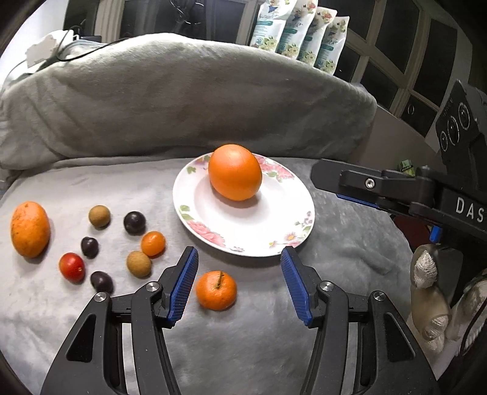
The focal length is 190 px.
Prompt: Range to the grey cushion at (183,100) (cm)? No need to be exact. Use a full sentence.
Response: The grey cushion at (183,100) has a depth from the camera of 23 cm.

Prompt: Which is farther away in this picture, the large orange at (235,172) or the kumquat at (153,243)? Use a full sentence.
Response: Of the pair the large orange at (235,172) and the kumquat at (153,243), the one farther out is the large orange.

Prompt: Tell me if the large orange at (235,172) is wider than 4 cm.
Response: yep

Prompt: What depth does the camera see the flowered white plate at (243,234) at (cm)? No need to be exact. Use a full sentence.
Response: Along the camera's viewing axis, the flowered white plate at (243,234) is 22 cm out.

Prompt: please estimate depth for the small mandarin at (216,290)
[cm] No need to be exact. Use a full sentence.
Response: The distance from the camera to the small mandarin at (216,290) is 15 cm.

